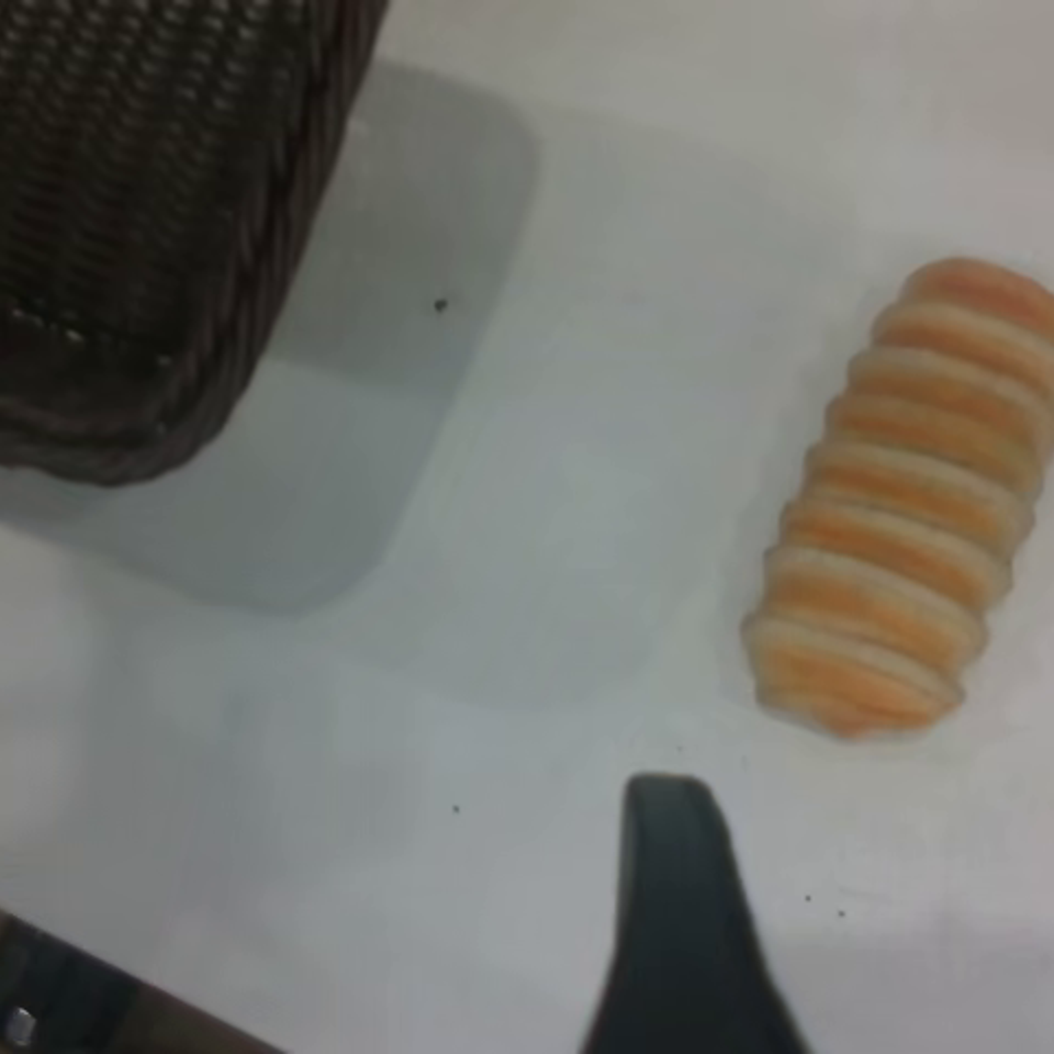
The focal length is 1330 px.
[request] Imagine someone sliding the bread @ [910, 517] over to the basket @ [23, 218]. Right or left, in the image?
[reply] Left.
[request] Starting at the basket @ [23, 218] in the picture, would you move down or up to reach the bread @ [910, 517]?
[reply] Down.
